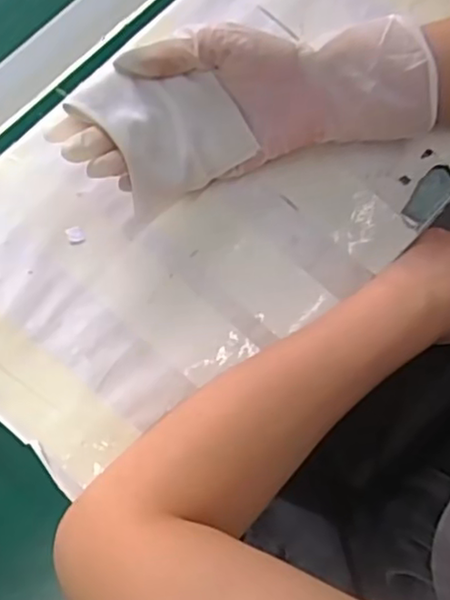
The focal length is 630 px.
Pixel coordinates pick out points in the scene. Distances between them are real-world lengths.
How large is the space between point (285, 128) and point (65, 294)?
17.2 cm

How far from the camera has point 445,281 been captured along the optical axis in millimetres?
415

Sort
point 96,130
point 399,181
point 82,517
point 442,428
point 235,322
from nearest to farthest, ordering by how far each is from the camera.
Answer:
1. point 82,517
2. point 96,130
3. point 235,322
4. point 399,181
5. point 442,428

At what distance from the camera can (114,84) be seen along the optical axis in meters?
0.382

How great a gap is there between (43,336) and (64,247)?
0.200 ft

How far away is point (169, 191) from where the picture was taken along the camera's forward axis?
402mm

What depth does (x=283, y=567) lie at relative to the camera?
25.5cm

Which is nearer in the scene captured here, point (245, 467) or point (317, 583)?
point (317, 583)

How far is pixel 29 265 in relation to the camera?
39.6 cm

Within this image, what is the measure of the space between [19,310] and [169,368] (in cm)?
10.2

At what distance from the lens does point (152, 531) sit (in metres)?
0.282

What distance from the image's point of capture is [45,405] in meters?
0.371

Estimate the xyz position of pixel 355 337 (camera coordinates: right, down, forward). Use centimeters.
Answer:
(7.3, 2.3, 37.3)

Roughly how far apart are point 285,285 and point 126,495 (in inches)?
6.81

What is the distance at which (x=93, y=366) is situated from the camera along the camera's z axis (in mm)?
383

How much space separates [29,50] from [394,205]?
10.56 inches

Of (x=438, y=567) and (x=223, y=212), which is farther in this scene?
(x=223, y=212)

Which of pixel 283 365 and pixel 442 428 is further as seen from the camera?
pixel 442 428

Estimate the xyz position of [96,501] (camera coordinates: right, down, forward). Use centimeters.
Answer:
(-6.6, 10.4, 31.3)

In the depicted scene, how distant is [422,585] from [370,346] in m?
0.199

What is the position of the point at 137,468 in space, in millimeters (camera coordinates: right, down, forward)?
(-46, 88, 318)

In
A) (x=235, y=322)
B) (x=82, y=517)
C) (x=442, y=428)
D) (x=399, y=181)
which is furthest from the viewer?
(x=442, y=428)

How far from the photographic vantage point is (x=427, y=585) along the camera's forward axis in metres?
0.449
